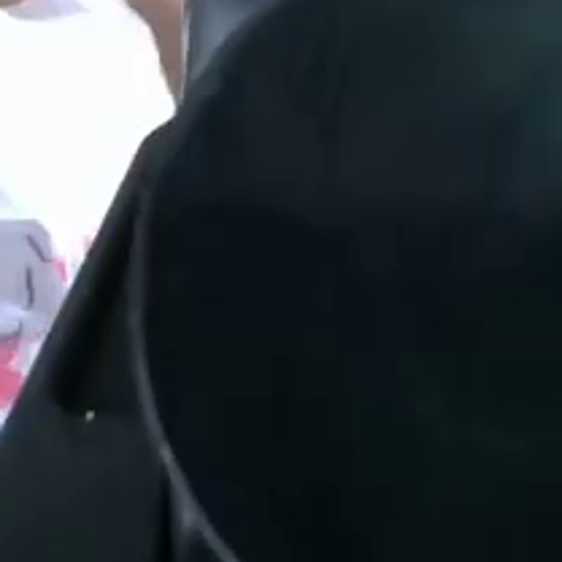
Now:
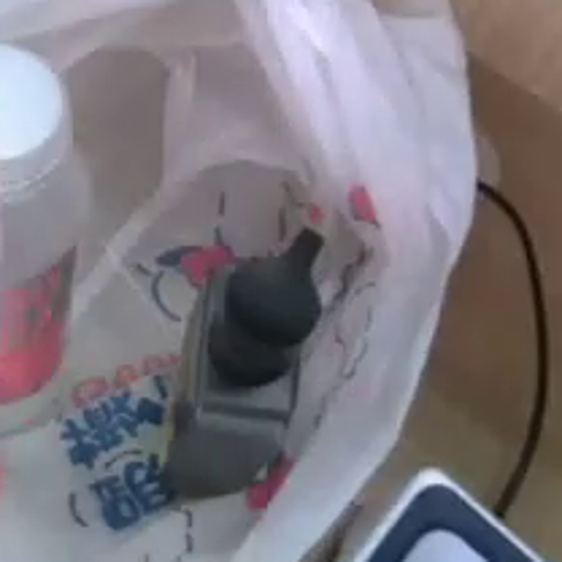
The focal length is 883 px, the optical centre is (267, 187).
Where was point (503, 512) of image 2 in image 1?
hidden
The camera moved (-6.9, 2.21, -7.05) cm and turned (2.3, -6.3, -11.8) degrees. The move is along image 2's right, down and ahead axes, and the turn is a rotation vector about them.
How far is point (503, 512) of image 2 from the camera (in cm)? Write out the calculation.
In image 1: hidden, so can't triangulate
Depth by eye: about 41.4 cm
